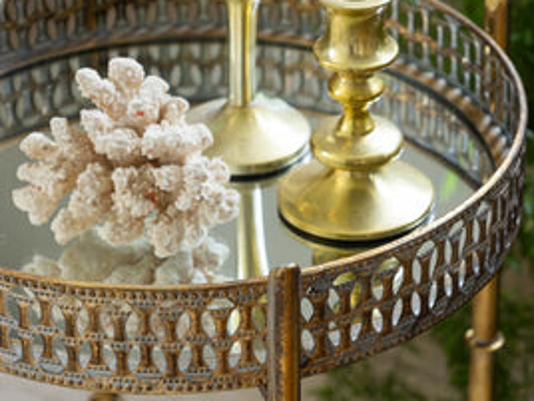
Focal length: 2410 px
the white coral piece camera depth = 1.35 m
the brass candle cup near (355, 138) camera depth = 1.42 m
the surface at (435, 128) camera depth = 1.52 m
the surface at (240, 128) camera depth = 1.48 m
